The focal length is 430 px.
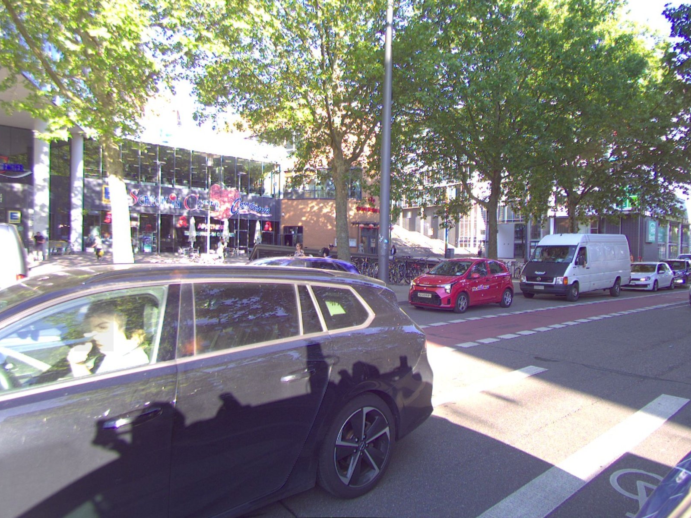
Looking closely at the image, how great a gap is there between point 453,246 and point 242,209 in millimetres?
30741

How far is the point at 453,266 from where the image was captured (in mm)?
13499

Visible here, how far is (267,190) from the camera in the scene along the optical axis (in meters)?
47.7

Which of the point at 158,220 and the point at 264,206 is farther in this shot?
the point at 264,206

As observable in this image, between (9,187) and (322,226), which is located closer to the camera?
(9,187)

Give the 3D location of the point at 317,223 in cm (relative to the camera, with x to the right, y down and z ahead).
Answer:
(-293, -357, 4509)

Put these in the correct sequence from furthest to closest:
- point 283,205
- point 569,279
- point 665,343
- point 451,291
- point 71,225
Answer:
1. point 283,205
2. point 71,225
3. point 569,279
4. point 451,291
5. point 665,343

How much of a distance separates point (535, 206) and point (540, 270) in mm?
20616

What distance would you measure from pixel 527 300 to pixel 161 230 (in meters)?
33.7

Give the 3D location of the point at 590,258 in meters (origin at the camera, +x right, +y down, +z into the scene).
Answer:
(9.16, -0.02, 16.07)

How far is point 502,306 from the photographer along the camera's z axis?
510 inches

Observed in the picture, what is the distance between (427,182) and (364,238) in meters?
19.3

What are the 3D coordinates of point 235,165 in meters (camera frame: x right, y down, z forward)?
(-11.15, -9.07, 43.17)

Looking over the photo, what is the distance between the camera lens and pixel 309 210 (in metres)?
45.2

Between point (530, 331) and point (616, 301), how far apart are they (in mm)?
8102

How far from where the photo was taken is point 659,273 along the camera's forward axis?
21198mm

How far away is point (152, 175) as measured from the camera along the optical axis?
39872mm

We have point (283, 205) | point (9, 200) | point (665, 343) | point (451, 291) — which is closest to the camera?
point (665, 343)

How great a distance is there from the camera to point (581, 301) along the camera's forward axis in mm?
14561

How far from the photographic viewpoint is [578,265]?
50.9 ft

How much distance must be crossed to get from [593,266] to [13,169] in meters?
35.1

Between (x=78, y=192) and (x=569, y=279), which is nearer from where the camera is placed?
(x=569, y=279)

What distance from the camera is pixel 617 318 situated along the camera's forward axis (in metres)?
10.6
